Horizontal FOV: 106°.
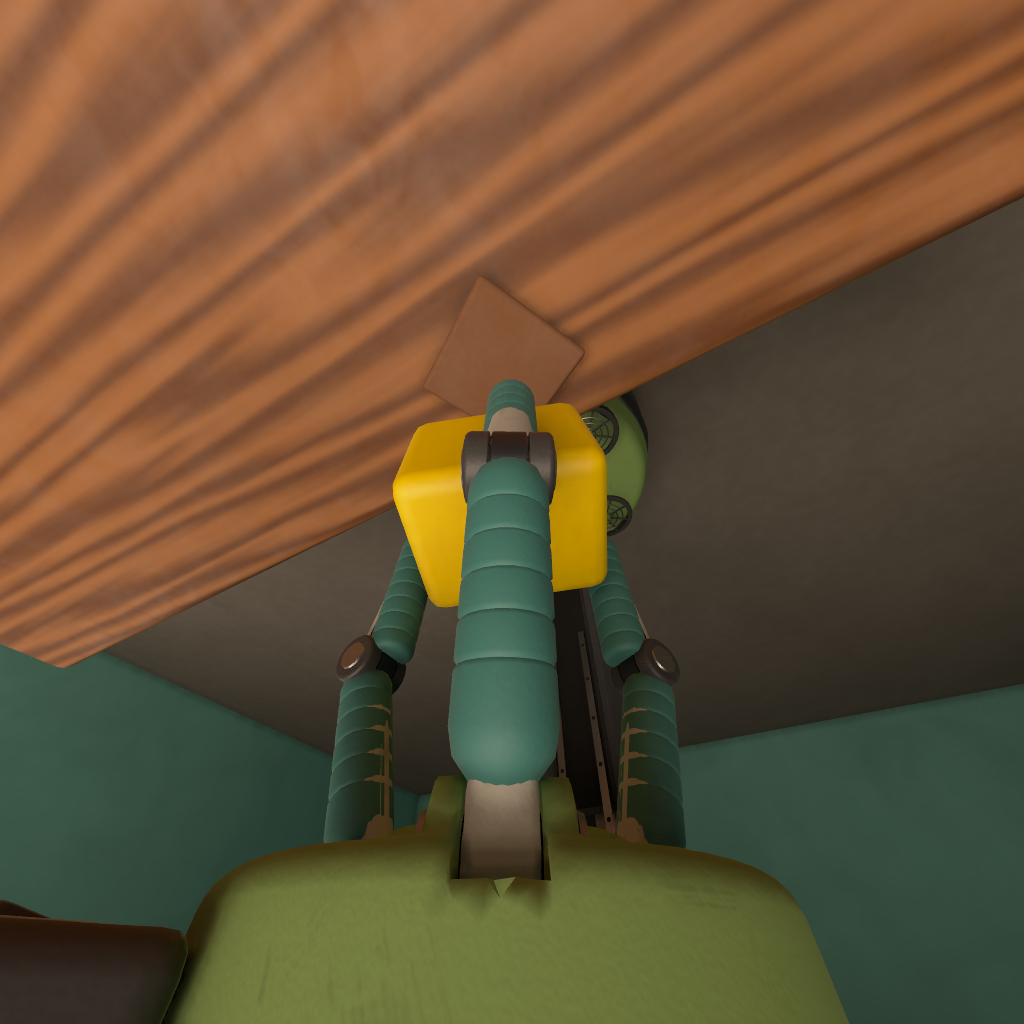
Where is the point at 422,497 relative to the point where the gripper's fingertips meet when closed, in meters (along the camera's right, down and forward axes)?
(-0.023, -0.008, -0.031)

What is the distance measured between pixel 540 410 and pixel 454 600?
0.228ft

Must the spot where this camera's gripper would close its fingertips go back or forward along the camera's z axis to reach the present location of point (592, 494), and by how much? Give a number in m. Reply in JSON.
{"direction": "back", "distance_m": 0.028}

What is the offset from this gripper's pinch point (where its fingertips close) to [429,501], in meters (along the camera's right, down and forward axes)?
(-0.021, -0.007, -0.031)

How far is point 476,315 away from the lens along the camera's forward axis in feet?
0.856

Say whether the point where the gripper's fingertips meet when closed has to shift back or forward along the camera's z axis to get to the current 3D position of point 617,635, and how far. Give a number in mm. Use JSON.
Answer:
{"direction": "back", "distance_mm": 18}

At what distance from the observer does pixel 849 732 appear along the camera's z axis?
2174 millimetres

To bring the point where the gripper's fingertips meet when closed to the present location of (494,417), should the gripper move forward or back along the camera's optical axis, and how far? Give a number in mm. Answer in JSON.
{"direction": "back", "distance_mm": 43}

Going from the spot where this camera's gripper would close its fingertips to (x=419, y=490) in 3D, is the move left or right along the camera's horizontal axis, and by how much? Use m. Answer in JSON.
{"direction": "left", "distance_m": 0.024}

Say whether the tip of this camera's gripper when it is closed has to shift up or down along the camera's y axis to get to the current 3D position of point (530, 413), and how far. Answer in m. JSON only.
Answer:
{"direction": "up", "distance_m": 0.028}

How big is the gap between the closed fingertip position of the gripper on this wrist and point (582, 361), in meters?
0.201

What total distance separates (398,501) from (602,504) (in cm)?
5.6

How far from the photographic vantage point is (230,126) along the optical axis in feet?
0.690

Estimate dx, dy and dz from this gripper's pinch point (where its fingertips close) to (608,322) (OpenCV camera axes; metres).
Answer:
(0.069, -0.137, 0.137)

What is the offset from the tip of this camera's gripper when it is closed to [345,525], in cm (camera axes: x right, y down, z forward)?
(-16.9, 1.0, 25.9)

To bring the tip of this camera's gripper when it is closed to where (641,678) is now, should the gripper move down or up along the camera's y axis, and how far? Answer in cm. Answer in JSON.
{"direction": "down", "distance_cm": 4.3}

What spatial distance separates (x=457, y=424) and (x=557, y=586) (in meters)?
0.063

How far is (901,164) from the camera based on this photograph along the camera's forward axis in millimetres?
218

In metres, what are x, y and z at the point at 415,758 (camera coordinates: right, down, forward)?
(-0.676, 1.726, 2.685)

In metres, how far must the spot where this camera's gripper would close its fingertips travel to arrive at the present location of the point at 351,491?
0.277
